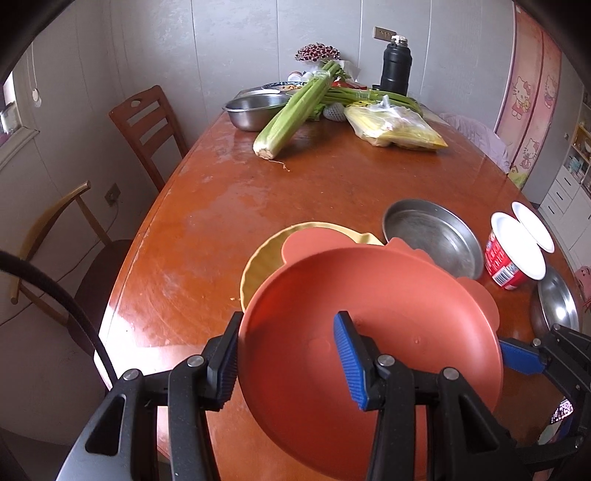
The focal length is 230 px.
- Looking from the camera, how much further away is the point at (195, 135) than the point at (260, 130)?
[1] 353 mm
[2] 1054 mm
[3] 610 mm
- 3
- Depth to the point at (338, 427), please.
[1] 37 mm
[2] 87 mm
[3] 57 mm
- 2
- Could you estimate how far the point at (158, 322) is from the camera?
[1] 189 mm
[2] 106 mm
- 1
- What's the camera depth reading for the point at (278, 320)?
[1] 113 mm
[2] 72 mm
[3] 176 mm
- 1
